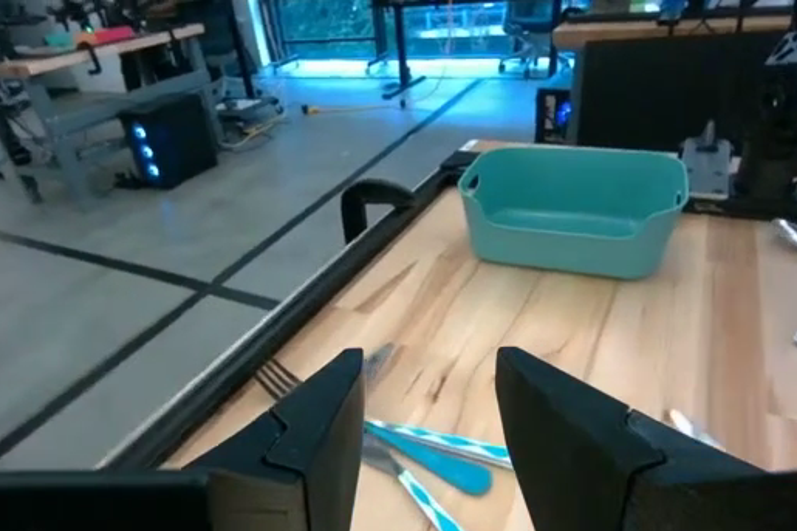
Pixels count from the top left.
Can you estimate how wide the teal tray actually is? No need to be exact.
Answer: Around 18 cm
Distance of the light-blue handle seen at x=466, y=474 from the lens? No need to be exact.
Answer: Around 31 cm
